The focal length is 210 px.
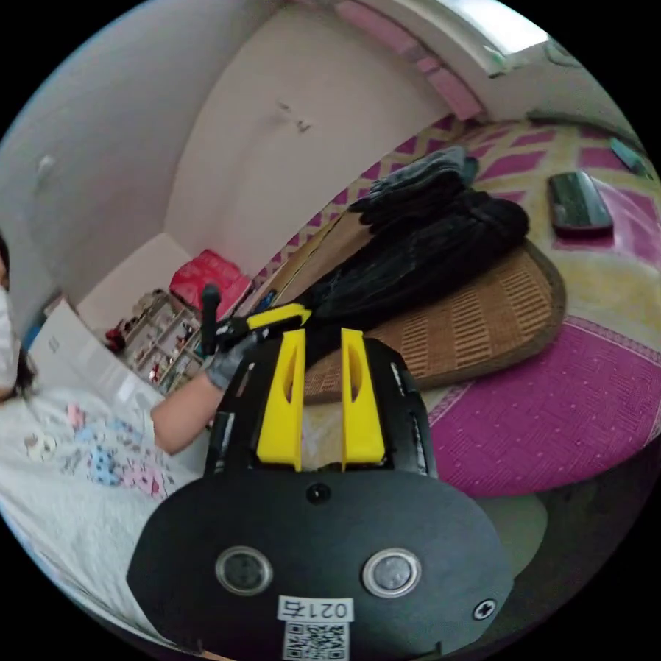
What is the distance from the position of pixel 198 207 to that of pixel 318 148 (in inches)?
86.35

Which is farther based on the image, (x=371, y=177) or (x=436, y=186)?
(x=371, y=177)

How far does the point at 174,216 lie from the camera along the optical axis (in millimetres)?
2887

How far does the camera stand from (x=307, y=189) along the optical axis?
7.126 feet

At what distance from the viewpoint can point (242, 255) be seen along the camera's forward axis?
3.153 metres

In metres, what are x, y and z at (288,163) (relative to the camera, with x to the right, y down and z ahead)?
(-0.485, -1.962, 1.981)

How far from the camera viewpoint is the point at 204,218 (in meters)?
2.796

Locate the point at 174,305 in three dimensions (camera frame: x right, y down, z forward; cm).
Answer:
(-262.8, -42.8, 294.5)

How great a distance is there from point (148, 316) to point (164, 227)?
6.350 feet

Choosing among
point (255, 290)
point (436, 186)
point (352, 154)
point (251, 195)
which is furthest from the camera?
point (255, 290)

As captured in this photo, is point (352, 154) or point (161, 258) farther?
point (161, 258)

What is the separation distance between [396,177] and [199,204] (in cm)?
341.4

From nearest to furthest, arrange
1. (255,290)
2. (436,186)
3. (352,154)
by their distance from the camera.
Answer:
(436,186), (352,154), (255,290)

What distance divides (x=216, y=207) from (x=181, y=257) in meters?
1.349

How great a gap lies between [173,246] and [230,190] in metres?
1.863

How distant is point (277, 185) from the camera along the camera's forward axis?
2.216 metres

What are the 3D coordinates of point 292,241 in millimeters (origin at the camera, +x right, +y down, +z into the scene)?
(-519, -1231, 2722)

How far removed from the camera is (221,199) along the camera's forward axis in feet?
8.211

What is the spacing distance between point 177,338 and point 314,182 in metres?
3.060

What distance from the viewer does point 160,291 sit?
2788mm

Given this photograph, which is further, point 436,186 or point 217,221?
point 217,221

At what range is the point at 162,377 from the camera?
2.566m

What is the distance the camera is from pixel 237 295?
326.0 centimetres
